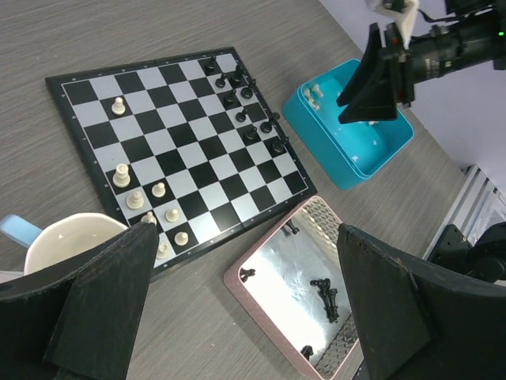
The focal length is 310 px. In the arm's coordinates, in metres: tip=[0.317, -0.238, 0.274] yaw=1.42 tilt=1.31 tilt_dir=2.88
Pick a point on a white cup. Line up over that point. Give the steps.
White cup: at (76, 233)
Spot straight below the gripper: (168, 287)
Offset right in the picture: about -0.095 m
Offset up in the picture: about 0.031 m
Picture right, in the arm's axes = (cos(yaw), sin(yaw)) = (cos(1.42), sin(1.42)) = (0.150, 0.989)
Picture up, in the arm's axes = (-sin(yaw), cos(yaw)) = (-0.989, 0.150)
Move = offset right * picture right + offset up * picture up = -0.095 * (0.150, 0.989) + 0.031 * (-0.989, 0.150) = (-0.045, -0.089) m
Target = tip + move = (0.317, -0.238) + (-0.045, -0.089) = (0.272, -0.327) m
Distance to move = sqrt((-0.045)^2 + (-0.089)^2) = 0.100 m
Lined up already (within 0.02 m)? 0.100 >= 0.02, so no
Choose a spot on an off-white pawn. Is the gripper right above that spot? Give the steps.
Off-white pawn: at (120, 178)
Spot straight below the gripper: (168, 287)
Offset right in the picture: about -0.071 m
Offset up in the picture: about 0.114 m
Picture right, in the arm's axes = (cos(yaw), sin(yaw)) = (cos(1.42), sin(1.42)) = (0.150, 0.989)
Picture up, in the arm's axes = (-sin(yaw), cos(yaw)) = (-0.989, 0.150)
Move = offset right * picture right + offset up * picture up = -0.071 * (0.150, 0.989) + 0.114 * (-0.989, 0.150) = (-0.123, -0.053) m
Target = tip + move = (0.317, -0.238) + (-0.123, -0.053) = (0.194, -0.291) m
Distance to move = sqrt((-0.123)^2 + (-0.053)^2) = 0.134 m
Lined up (within 0.02 m)? 0.134 >= 0.02, so no
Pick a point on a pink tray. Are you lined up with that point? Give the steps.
Pink tray: at (278, 297)
Spot straight below the gripper: (168, 287)
Offset right in the picture: about 0.145 m
Offset up in the picture: about -0.007 m
Picture right, in the arm's axes = (cos(yaw), sin(yaw)) = (cos(1.42), sin(1.42)) = (0.150, 0.989)
Picture up, in the arm's axes = (-sin(yaw), cos(yaw)) = (-0.989, 0.150)
Move = offset right * picture right + offset up * picture up = 0.145 * (0.150, 0.989) + (-0.007) * (-0.989, 0.150) = (0.029, 0.142) m
Target = tip + move = (0.317, -0.238) + (0.029, 0.142) = (0.346, -0.096) m
Distance to move = sqrt(0.029^2 + 0.142^2) = 0.145 m
Lined up (within 0.02 m)? 0.145 >= 0.02, so no
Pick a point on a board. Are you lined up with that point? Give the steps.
Board: at (178, 134)
Spot straight below the gripper: (168, 287)
Offset right in the picture: about -0.010 m, ignoring height (the point only appears right of the landing spot because of the viewpoint)
Offset up in the picture: about 0.196 m
Picture right, in the arm's axes = (cos(yaw), sin(yaw)) = (cos(1.42), sin(1.42)) = (0.150, 0.989)
Picture up, in the arm's axes = (-sin(yaw), cos(yaw)) = (-0.989, 0.150)
Move = offset right * picture right + offset up * picture up = -0.010 * (0.150, 0.989) + 0.196 * (-0.989, 0.150) = (-0.195, 0.020) m
Target = tip + move = (0.317, -0.238) + (-0.195, 0.020) = (0.122, -0.218) m
Distance to move = sqrt((-0.195)^2 + 0.020^2) = 0.196 m
Lined up (within 0.02 m)? 0.196 >= 0.02, so no
